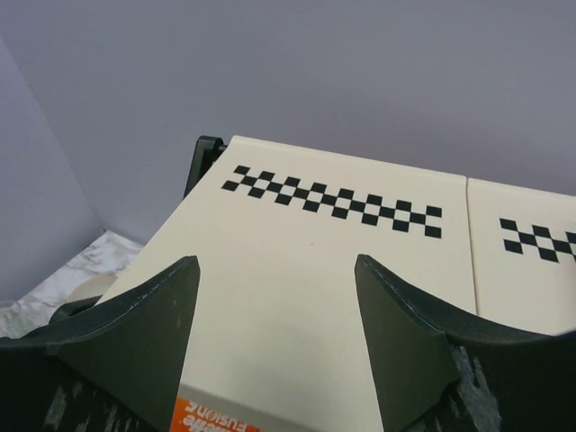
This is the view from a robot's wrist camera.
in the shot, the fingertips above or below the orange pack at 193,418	Above
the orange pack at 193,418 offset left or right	Left by 9 centimetres
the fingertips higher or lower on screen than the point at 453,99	Lower
